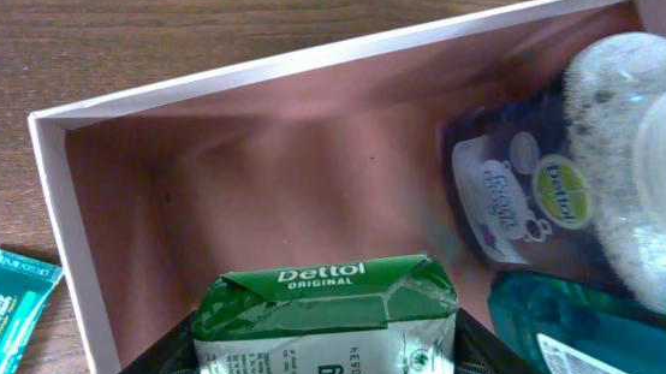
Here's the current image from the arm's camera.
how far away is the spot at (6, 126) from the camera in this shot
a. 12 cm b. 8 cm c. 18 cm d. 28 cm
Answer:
c
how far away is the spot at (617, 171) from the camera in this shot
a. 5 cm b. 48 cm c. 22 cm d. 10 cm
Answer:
d
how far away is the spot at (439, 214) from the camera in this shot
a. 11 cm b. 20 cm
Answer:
b
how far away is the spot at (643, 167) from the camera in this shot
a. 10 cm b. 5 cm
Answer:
a
